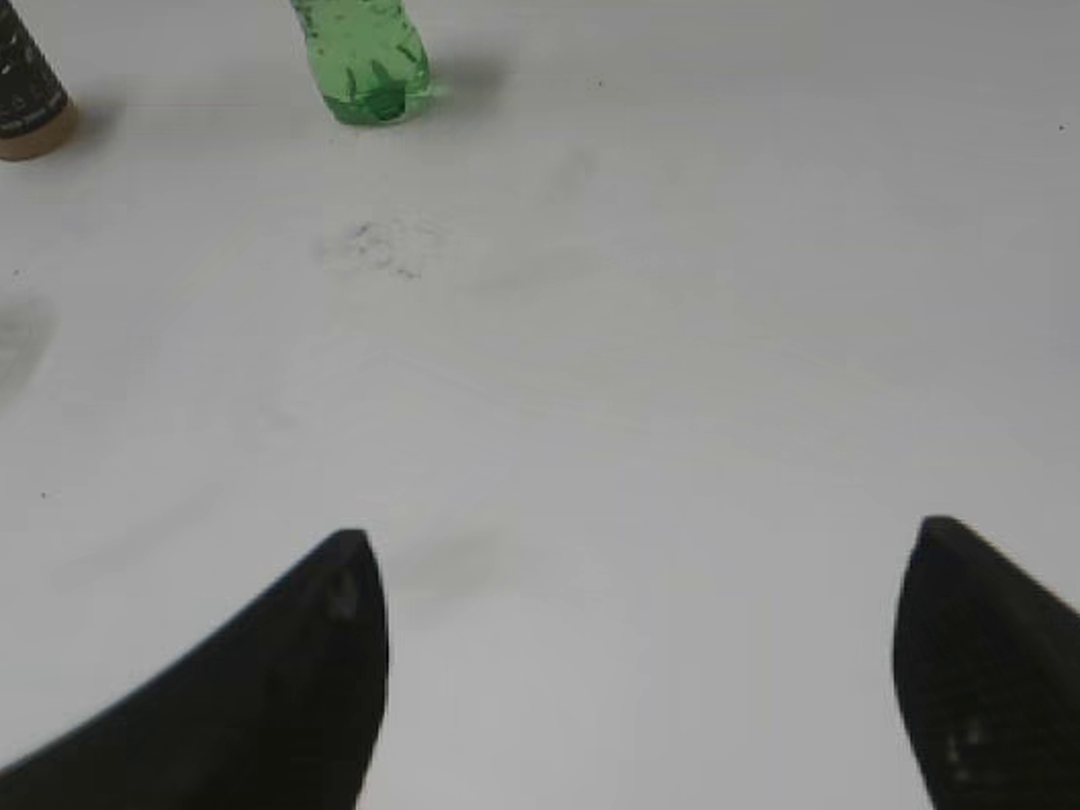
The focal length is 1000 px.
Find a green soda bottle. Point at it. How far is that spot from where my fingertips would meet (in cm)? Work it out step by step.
Where the fingertips would meet: pixel (645, 607), depth ≈ 12.1 cm
Green soda bottle: pixel (361, 39), depth ≈ 50.3 cm
Ahead = object depth - fingertip depth = 50.3 - 12.1 = 38.2 cm
Right of the fingertips ≈ -14.5 cm
Down from the fingertips ≈ -20.3 cm
Distance = √(ahead² + right² + down²) = √(38.2² + (-14.5)² + (-20.3)²) = 45.6 cm
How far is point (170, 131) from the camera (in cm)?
54.3
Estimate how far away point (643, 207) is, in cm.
48.9
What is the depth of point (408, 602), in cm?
37.4
